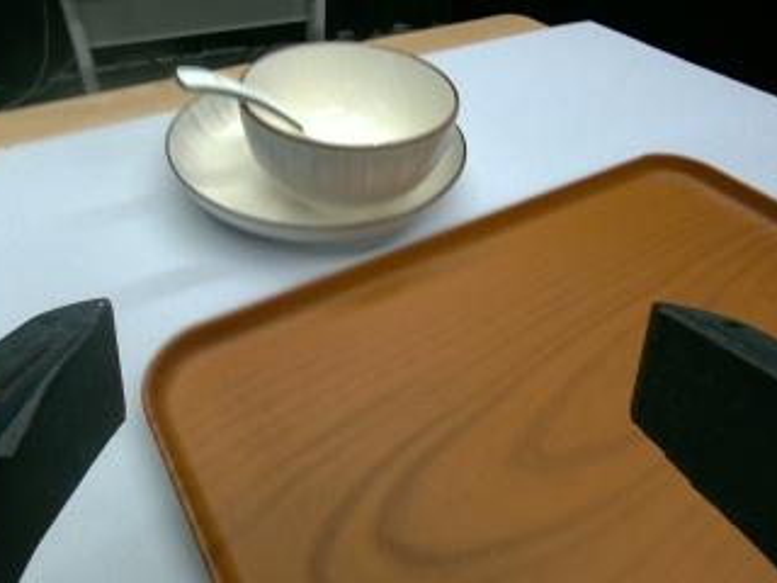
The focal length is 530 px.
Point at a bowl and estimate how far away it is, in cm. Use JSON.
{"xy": [370, 98], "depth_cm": 31.4}
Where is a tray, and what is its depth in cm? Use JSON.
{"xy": [399, 438], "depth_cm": 21.5}
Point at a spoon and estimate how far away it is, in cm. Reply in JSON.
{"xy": [197, 78], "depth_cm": 24.8}
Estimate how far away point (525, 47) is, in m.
0.518
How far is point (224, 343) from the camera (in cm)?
24.3
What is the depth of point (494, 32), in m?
0.598
